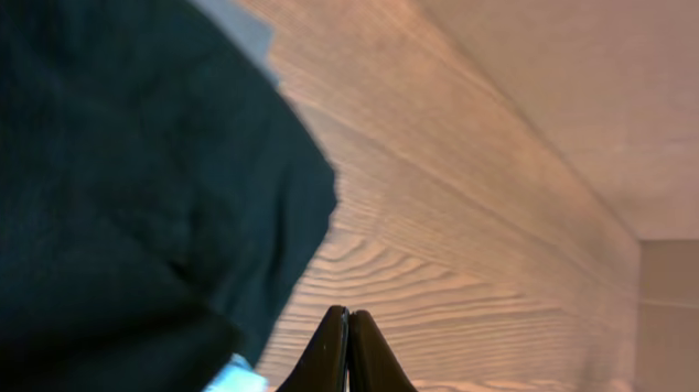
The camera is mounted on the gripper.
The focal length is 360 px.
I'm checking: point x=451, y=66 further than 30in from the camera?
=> No.
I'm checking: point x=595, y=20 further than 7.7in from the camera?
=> Yes.
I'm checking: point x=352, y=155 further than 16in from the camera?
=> No.
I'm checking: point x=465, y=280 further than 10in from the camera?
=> Yes.
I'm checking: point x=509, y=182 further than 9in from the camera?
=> Yes.
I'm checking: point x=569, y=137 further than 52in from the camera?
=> No.
